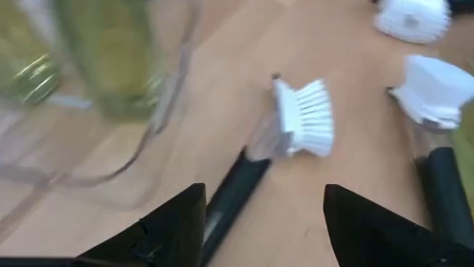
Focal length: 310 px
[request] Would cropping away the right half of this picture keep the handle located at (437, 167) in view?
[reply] no
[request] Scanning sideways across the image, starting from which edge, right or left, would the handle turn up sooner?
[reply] right
